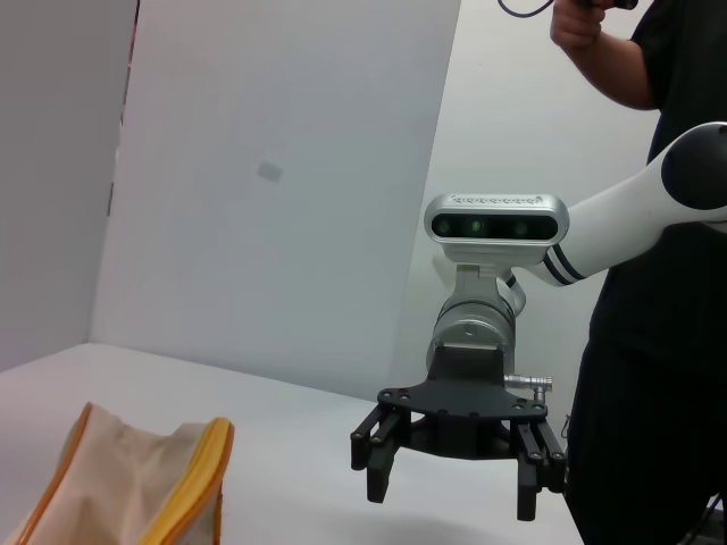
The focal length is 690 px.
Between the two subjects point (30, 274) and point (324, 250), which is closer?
point (30, 274)

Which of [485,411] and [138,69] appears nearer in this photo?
[485,411]

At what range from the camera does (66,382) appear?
76.0 cm

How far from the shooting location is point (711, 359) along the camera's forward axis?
77.4 centimetres

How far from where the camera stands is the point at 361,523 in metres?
0.561

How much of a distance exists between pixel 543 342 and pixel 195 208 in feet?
5.317

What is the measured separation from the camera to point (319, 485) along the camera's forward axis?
0.617 meters

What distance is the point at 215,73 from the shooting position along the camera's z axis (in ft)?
2.985

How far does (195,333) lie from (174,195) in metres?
0.186

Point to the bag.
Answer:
(126, 478)

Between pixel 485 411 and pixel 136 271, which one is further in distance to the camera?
pixel 136 271

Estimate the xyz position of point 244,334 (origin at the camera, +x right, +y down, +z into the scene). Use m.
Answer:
(-0.149, 0.079, 0.925)

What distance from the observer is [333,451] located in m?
0.699

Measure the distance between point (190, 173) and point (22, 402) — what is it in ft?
1.216

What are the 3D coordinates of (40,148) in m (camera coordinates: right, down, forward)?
(-0.341, -0.138, 0.755)

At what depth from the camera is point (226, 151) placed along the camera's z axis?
3.001 ft

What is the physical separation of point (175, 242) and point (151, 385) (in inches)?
8.43

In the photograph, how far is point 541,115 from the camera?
85.79 inches
